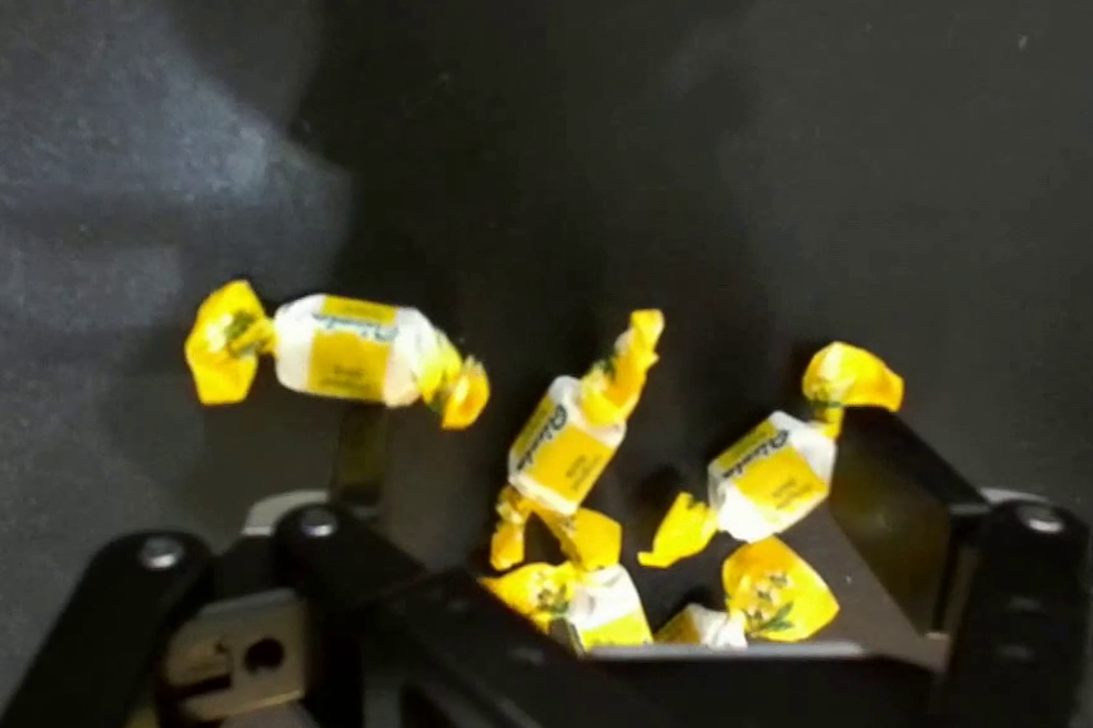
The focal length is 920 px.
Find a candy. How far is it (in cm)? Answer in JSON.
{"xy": [359, 350], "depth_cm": 14.7}
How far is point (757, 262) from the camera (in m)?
0.17
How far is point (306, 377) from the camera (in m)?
0.15
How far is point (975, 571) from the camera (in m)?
0.10
